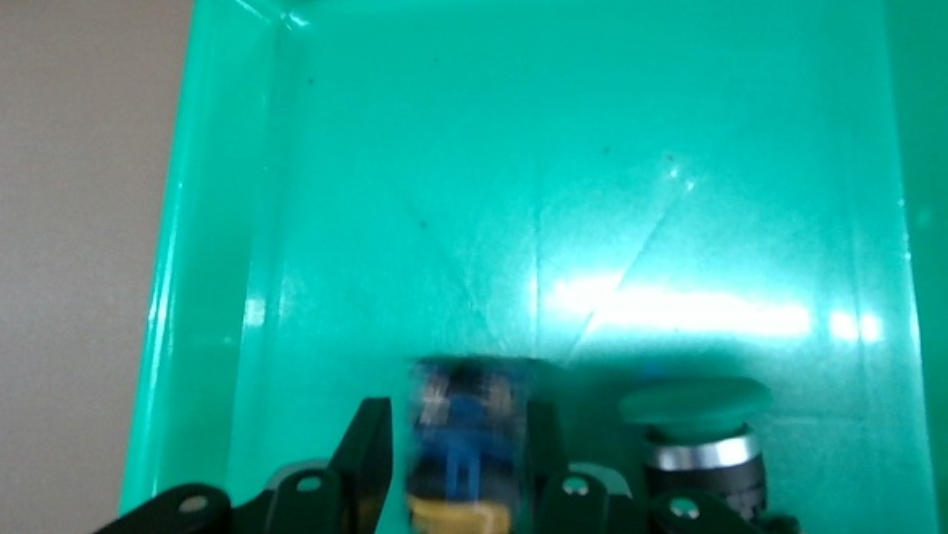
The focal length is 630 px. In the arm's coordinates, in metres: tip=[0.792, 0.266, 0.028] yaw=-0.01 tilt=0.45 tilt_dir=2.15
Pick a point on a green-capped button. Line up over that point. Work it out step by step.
Green-capped button: pixel (702, 429)
Going straight down, the gripper lands at: (461, 439)
Error right in the image ≈ 0.061 m
Error up in the image ≈ 0.003 m
Image right, in the arm's axes = (cos(yaw), sin(yaw)) = (cos(-0.01), sin(-0.01)) = (1.000, -0.010)
Image up, in the arm's axes = (-sin(yaw), cos(yaw)) = (0.010, 1.000)
Move = error right × image right + error up × image up = 0.061 × (1.000, -0.010) + 0.003 × (0.010, 1.000) = (0.061, 0.002) m
New position = tip + move = (0.792, 0.266) + (0.061, 0.002) = (0.853, 0.268) m
Distance to move = √(0.061² + 0.002²) = 0.061 m
Lined up already (within 0.02 m)? 0.061 ≥ 0.02, so no
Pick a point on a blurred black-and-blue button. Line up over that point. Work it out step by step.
Blurred black-and-blue button: pixel (466, 442)
Going straight down, the gripper lands at: (461, 439)
Error right in the image ≈ 0.009 m
Error up in the image ≈ 0.002 m
Image right, in the arm's axes = (cos(yaw), sin(yaw)) = (cos(-0.01), sin(-0.01)) = (1.000, -0.010)
Image up, in the arm's axes = (-sin(yaw), cos(yaw)) = (0.010, 1.000)
Move = error right × image right + error up × image up = 0.009 × (1.000, -0.010) + 0.002 × (0.010, 1.000) = (0.009, 0.002) m
New position = tip + move = (0.792, 0.266) + (0.009, 0.002) = (0.801, 0.268) m
Distance to move = √(0.009² + 0.002²) = 0.009 m
Lined up already (within 0.02 m)? 0.009 < 0.02, so yes
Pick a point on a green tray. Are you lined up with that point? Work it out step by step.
Green tray: pixel (629, 115)
Going straight down, the gripper lands at: (461, 439)
Error right in the image ≈ 0.048 m
Error up in the image ≈ 0.097 m
Image right, in the arm's axes = (cos(yaw), sin(yaw)) = (cos(-0.01), sin(-0.01)) = (1.000, -0.010)
Image up, in the arm's axes = (-sin(yaw), cos(yaw)) = (0.010, 1.000)
Move = error right × image right + error up × image up = 0.048 × (1.000, -0.010) + 0.097 × (0.010, 1.000) = (0.049, 0.097) m
New position = tip + move = (0.792, 0.266) + (0.049, 0.097) = (0.841, 0.363) m
Distance to move = √(0.049² + 0.097²) = 0.109 m
Lined up (within 0.02 m)? 0.109 ≥ 0.02, so no
